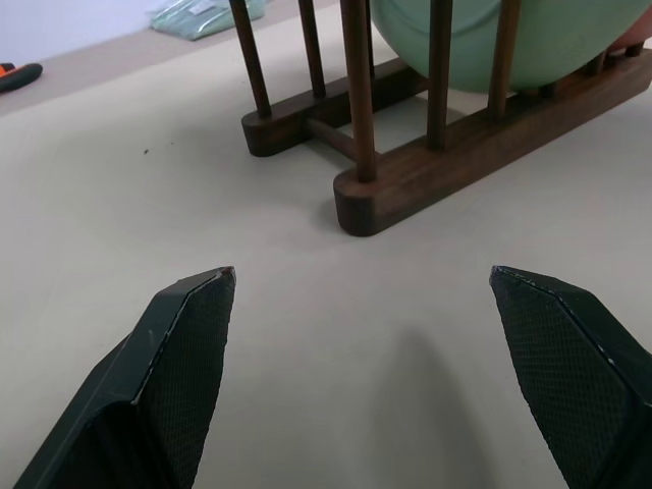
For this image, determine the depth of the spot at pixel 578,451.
The camera is 6.8 cm from the spot at pixel 578,451.

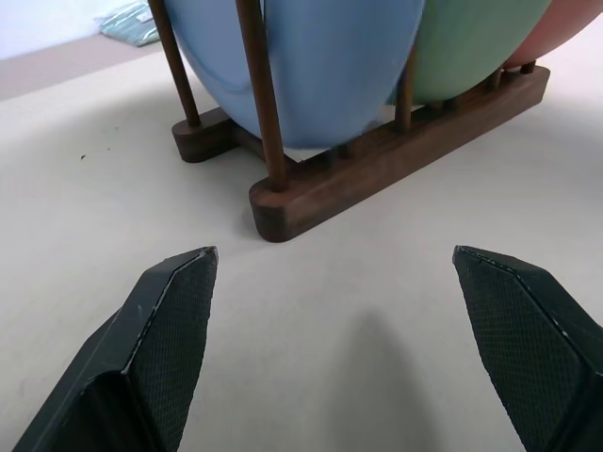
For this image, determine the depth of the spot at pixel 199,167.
The camera is 21.7 cm from the spot at pixel 199,167.

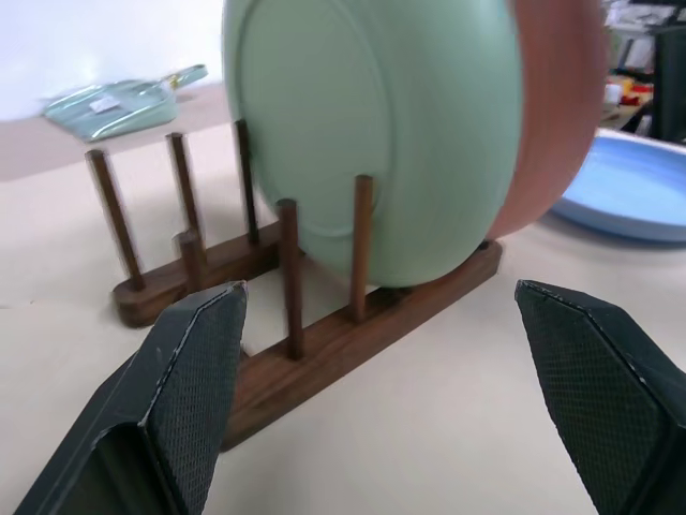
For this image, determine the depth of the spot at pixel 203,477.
The camera is 7.1 cm from the spot at pixel 203,477.

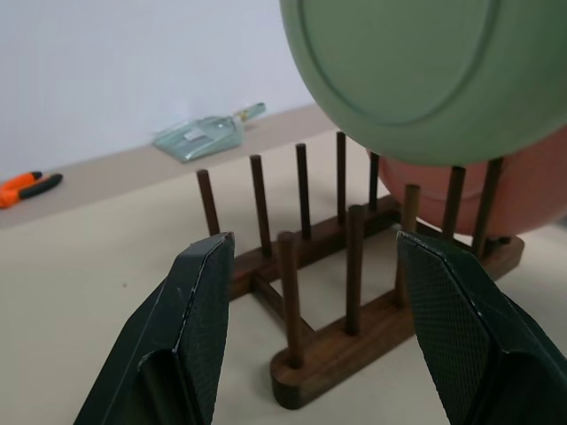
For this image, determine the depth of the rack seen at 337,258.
The camera is 28.4 cm from the rack seen at 337,258.

